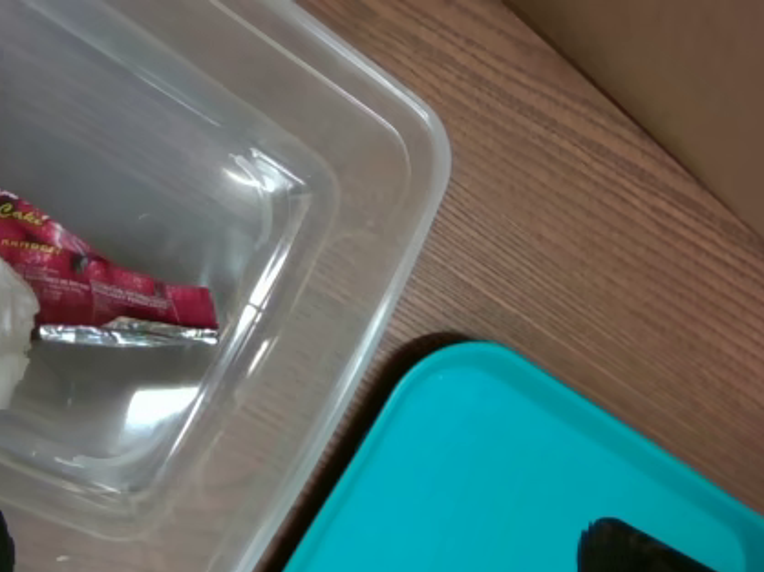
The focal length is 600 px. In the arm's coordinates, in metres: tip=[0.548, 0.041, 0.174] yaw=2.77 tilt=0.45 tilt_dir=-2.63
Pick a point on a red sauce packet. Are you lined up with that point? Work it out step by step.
Red sauce packet: pixel (106, 307)
Going straight down, the gripper lands at: (178, 363)
Gap right in the image ≈ -0.029 m
Gap up in the image ≈ 0.028 m
Image right, in the arm's axes = (cos(yaw), sin(yaw)) = (cos(2.77), sin(2.77)) = (-0.932, 0.363)
Image up, in the arm's axes = (-sin(yaw), cos(yaw)) = (-0.363, -0.932)
Move = gap right × image right + gap up × image up = -0.029 × (-0.932, 0.363) + 0.028 × (-0.363, -0.932) = (0.017, -0.037) m
New position = tip + move = (0.548, 0.041) + (0.017, -0.037) = (0.565, 0.004) m
Distance to move = √(0.017² + (-0.037)²) = 0.041 m
Lined up (within 0.02 m)? 0.041 ≥ 0.02, so no
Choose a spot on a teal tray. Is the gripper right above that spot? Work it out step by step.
Teal tray: pixel (432, 567)
Going straight down, the gripper lands at: (178, 363)
Gap right in the image ≈ 0.130 m
Gap up in the image ≈ -0.114 m
Image right, in the arm's axes = (cos(yaw), sin(yaw)) = (cos(2.77), sin(2.77)) = (-0.932, 0.363)
Image up, in the arm's axes = (-sin(yaw), cos(yaw)) = (-0.363, -0.932)
Move = gap right × image right + gap up × image up = 0.130 × (-0.932, 0.363) + (-0.114) × (-0.363, -0.932) = (-0.080, 0.153) m
New position = tip + move = (0.548, 0.041) + (-0.080, 0.153) = (0.468, 0.194) m
Distance to move = √((-0.080)² + 0.153²) = 0.173 m
Lined up (within 0.02 m)? 0.173 ≥ 0.02, so no
